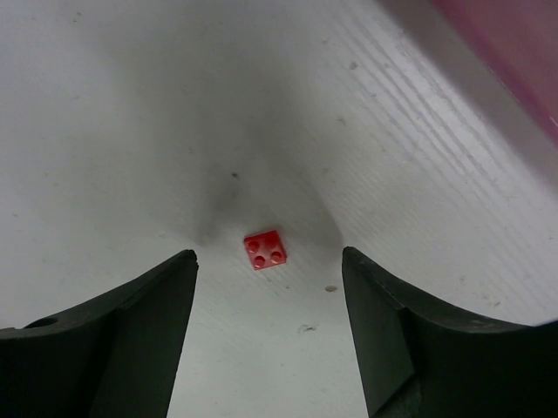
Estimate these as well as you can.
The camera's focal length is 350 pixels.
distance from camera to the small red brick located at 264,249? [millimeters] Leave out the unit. 156
